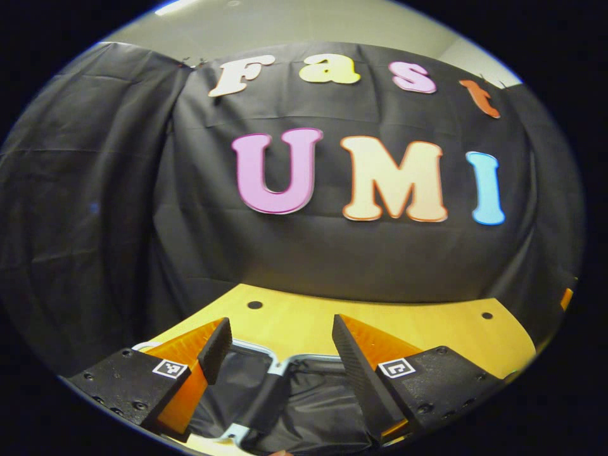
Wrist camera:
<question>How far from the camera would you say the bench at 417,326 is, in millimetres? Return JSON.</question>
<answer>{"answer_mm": 481}</answer>
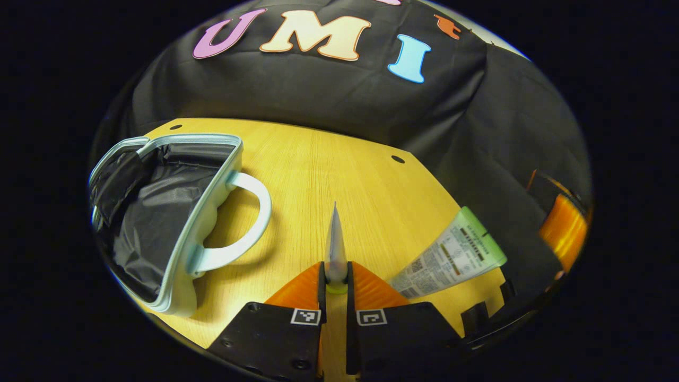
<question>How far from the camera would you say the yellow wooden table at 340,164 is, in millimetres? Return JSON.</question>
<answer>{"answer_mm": 405}</answer>
